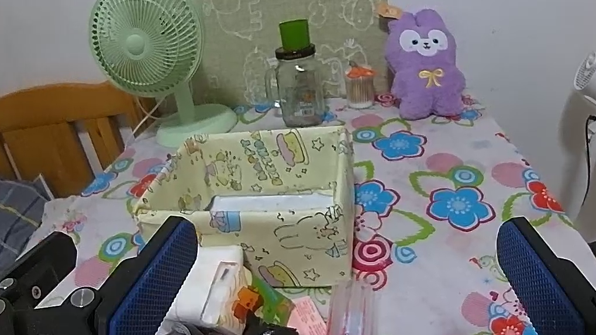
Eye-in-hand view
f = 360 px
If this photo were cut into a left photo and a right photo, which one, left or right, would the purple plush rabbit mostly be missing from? left
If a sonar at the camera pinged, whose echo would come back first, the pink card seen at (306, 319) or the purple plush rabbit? the pink card
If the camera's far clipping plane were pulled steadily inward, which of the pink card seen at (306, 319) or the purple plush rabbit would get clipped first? the purple plush rabbit
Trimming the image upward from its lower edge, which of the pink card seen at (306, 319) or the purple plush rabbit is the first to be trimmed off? the pink card
